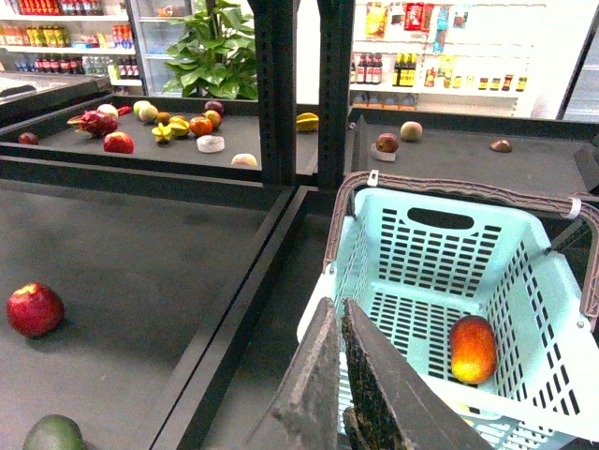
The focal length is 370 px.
The spot at column 329, row 132 sits 88.4 cm from the camera.
The camera sees the spot at column 589, row 368 at a depth of 36.2 cm.
The distance between the lens and the spot at column 257, row 170 is 101.7 cm.
Of the two, the spot at column 474, row 234 and the spot at column 63, row 144, the farther is the spot at column 63, row 144.
In camera coordinates, the spot at column 492, row 307 has a depth of 62.7 cm.
A string stretched from the spot at column 257, row 170 to the spot at column 329, row 132 would measure 23.7 cm.
Along the camera's viewing axis, the spot at column 364, row 191 is 64.2 cm out.
